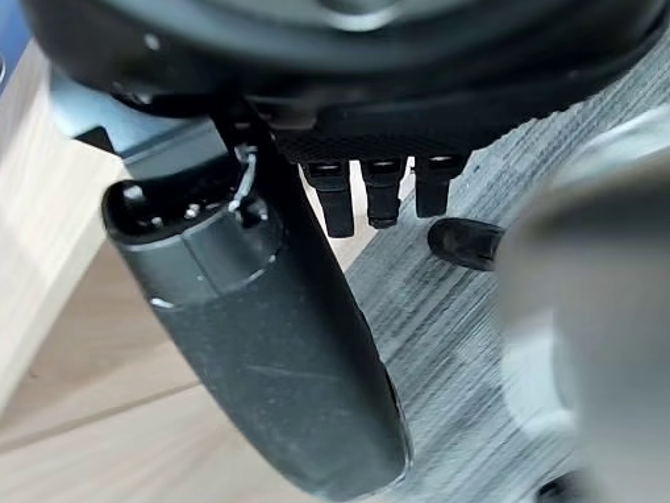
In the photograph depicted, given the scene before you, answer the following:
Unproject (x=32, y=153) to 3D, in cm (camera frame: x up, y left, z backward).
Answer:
(6.0, 18.5, -25.0)

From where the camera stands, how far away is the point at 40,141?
247 millimetres

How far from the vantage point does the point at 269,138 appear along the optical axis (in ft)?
0.216

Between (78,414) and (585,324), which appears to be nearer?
(585,324)

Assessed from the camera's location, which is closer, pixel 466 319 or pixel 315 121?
pixel 315 121

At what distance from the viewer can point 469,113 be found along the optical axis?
62 mm

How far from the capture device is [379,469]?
3.67 inches

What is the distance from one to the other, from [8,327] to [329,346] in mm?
294

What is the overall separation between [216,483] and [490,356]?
16.06 inches

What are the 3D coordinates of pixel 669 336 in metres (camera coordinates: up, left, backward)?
(-0.023, -0.089, -0.104)

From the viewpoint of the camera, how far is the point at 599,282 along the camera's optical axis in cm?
12.1

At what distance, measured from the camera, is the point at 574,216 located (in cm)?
13.2

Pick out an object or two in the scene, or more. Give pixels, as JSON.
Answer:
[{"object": "wooden shelf", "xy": [78, 444]}]

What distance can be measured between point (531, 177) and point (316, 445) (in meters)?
0.593

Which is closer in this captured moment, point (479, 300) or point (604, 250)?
point (604, 250)

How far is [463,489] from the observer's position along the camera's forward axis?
594 millimetres

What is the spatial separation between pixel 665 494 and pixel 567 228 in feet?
0.265

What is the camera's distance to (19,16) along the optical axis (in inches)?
9.34
